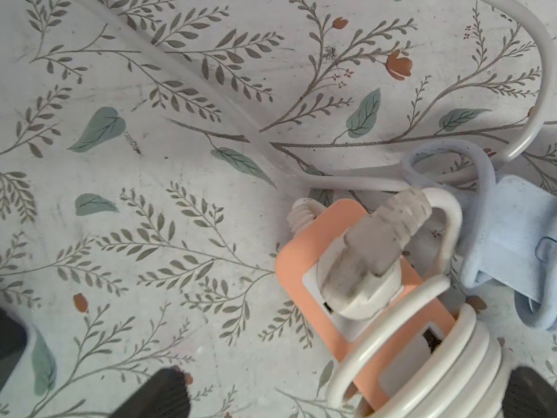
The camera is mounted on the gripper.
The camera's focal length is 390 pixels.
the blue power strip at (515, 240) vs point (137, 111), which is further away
Point (137, 111).
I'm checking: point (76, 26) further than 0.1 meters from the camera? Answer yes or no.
Yes.
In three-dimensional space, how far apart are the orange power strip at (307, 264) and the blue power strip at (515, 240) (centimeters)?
9.3 centimeters.
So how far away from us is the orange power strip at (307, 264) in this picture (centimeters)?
16.9 centimeters.
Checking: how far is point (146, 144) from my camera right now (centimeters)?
22.7 centimeters.
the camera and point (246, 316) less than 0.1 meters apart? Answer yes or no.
No.
